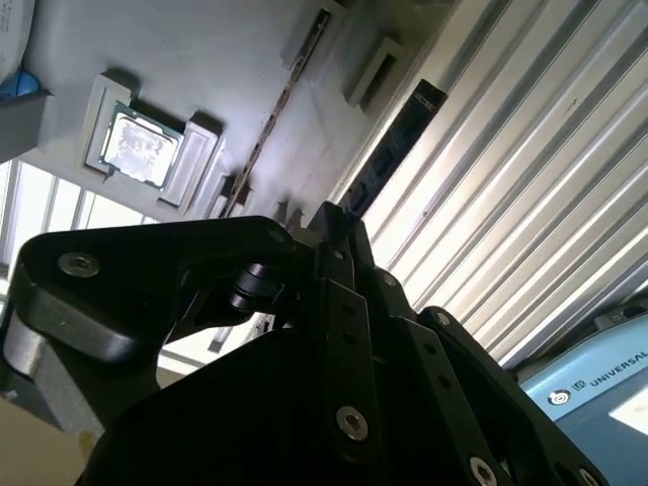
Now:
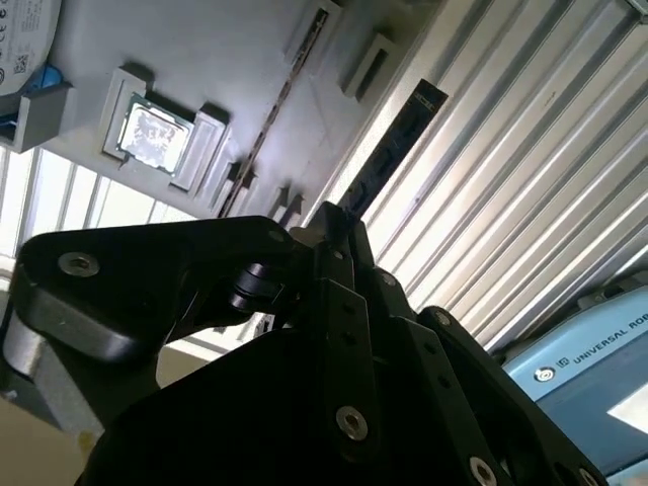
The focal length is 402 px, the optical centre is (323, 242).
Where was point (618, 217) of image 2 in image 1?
[639, 232]
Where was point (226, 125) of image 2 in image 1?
[219, 136]
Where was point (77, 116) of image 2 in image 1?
[57, 127]
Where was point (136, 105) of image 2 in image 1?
[120, 115]
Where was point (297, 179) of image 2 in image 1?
[296, 193]
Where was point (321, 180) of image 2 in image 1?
[322, 194]
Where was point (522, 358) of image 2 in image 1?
[537, 380]
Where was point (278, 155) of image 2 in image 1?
[276, 167]
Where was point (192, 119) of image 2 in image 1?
[182, 130]
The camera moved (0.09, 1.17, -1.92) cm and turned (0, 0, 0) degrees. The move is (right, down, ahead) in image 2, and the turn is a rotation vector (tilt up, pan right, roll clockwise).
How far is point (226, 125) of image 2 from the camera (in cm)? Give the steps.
In image 1: (219, 136)
Lens distortion: small
Corrected for the turn = (219, 136) rotated by (0, 0, 0) degrees = (219, 136)
Shift in y = 136 - 125 = 11 px
Pixels from centre = 136 - 242 = -106 px
Depth = (focal length * move down - pixels from centre * move ahead) / shift = (402 * 1.17 - (-106) * (-1.92)) / 11 = (470.34 - 203.52) / 11 = 266.82 / 11 = 24.3 cm
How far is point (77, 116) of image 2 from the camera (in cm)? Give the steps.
In image 1: (57, 127)
Lens distortion: small
Corrected for the turn = (57, 127) rotated by (0, 0, 0) degrees = (57, 127)
Shift in x = 57 - 77 = -20 px
Pixels from centre = 57 - 323 = -266 px
Depth = (focal length * move right - pixels from centre * move ahead) / shift = (402 * 0.09 - (-266) * (-1.92)) / (-20) = (36.18 - 510.72) / (-20) = -474.54 / (-20) = 23.7 cm
